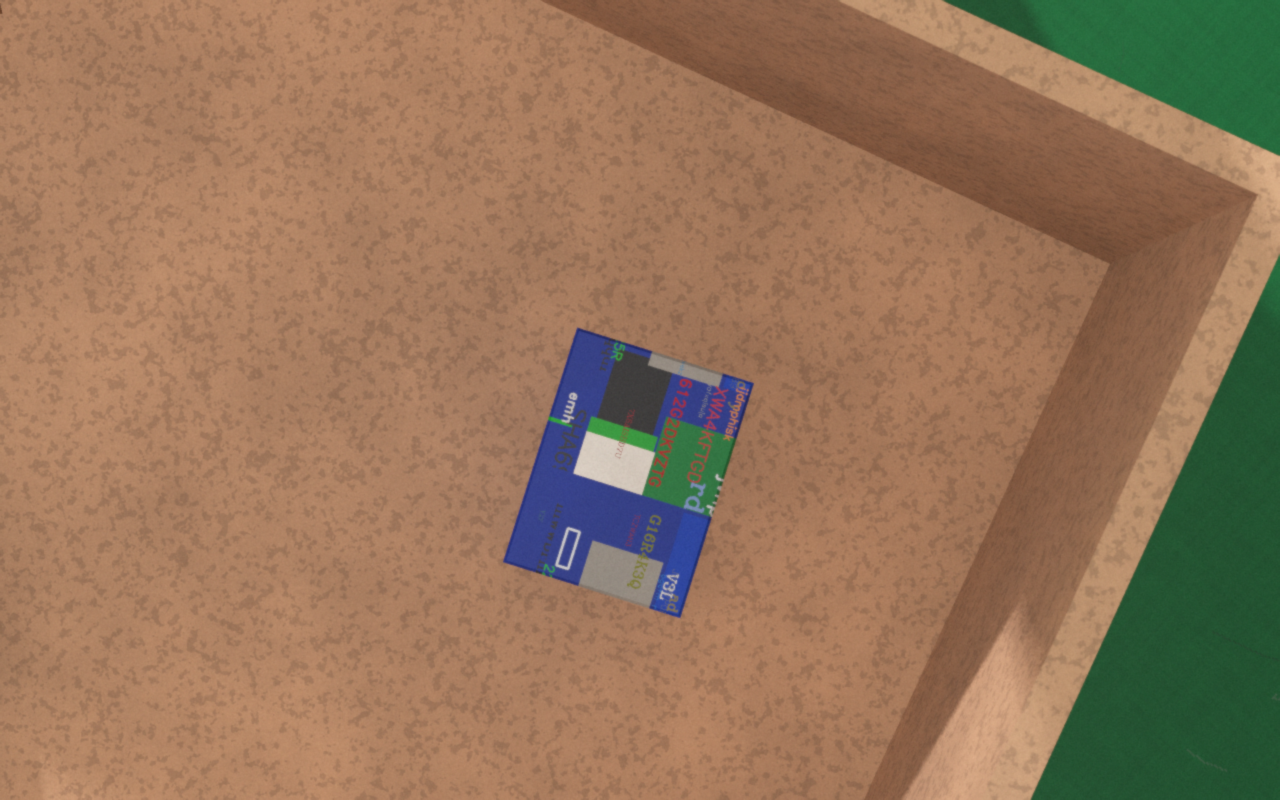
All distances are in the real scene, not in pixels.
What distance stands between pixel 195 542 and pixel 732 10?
0.23 metres

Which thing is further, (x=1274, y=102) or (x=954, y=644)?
(x=1274, y=102)

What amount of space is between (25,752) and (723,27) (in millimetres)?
288

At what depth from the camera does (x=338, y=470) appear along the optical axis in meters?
0.70

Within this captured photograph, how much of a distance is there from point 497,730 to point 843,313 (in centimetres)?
15.6

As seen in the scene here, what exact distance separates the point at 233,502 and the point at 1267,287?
30.5cm

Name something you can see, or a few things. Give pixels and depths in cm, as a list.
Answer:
- box [628,472]: 64.3 cm

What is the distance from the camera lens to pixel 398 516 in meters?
0.70

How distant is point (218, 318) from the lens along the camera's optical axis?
698mm

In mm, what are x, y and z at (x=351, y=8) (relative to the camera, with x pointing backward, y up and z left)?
(-701, 113, 84)

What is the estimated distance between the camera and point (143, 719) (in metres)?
0.69

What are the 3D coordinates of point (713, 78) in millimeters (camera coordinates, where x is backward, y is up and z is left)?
(-697, 93, -21)

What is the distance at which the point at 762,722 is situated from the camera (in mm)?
694

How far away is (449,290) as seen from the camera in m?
0.70

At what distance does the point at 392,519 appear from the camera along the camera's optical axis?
2.283ft

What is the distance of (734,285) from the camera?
0.70m
